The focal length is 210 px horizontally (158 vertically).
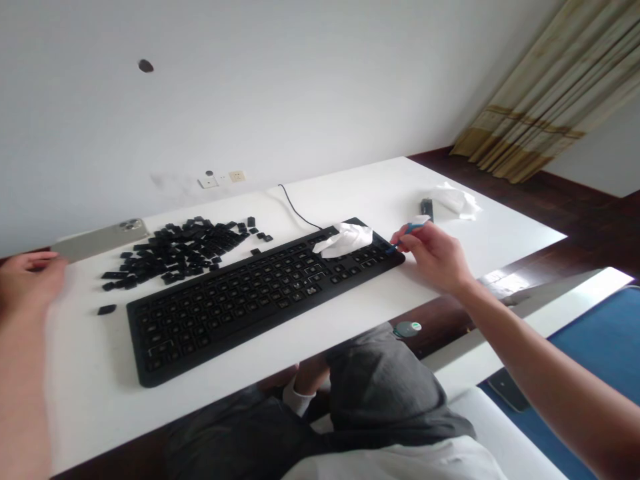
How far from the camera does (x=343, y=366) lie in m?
0.433

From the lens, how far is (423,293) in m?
0.334

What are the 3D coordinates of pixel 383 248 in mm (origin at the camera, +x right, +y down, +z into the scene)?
(111, 20, 377)

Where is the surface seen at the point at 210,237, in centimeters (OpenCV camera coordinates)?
(-21.8, -0.7, 39.1)

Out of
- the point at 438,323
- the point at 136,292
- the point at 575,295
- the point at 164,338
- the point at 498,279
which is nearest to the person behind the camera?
the point at 164,338

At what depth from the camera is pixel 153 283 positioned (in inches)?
12.75

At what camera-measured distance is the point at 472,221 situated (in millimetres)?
456

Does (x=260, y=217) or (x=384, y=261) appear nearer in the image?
(x=384, y=261)

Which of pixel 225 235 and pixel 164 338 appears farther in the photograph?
pixel 225 235

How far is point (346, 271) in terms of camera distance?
34.6 cm

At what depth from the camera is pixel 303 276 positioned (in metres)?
0.334

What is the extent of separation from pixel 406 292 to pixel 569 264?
61.06 inches

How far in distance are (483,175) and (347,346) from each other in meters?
2.231

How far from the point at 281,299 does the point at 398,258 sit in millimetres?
216

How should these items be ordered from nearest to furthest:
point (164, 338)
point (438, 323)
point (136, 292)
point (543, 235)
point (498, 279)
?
1. point (164, 338)
2. point (136, 292)
3. point (543, 235)
4. point (438, 323)
5. point (498, 279)

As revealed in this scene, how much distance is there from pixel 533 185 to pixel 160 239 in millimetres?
2325

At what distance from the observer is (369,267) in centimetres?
35.5

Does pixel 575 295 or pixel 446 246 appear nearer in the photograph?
pixel 446 246

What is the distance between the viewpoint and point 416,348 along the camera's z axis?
0.900 m

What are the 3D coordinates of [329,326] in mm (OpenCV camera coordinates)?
(12, 158, 289)

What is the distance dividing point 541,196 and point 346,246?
2.013 m

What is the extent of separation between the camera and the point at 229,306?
295 millimetres

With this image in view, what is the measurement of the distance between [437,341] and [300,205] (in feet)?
3.162
